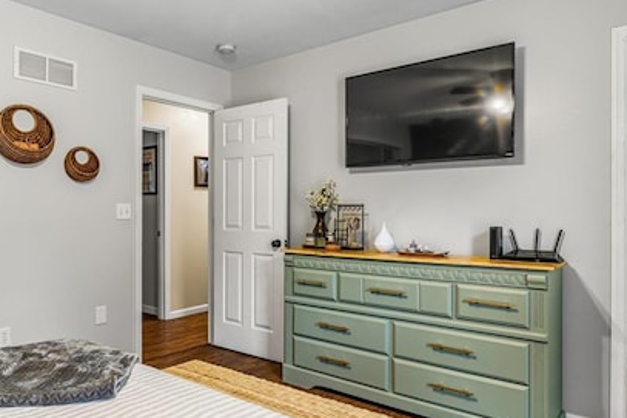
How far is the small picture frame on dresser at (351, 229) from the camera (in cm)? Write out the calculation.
Opposite edges: (349, 203), (349, 249)
Real span ≈ 34.2 cm
Span in pixels = 249 − 203 = 46 px
Focal length ≈ 470 px
Depth = focal length × real span / span in pixels = 470 × 34.2 / 46 = 349.4 cm
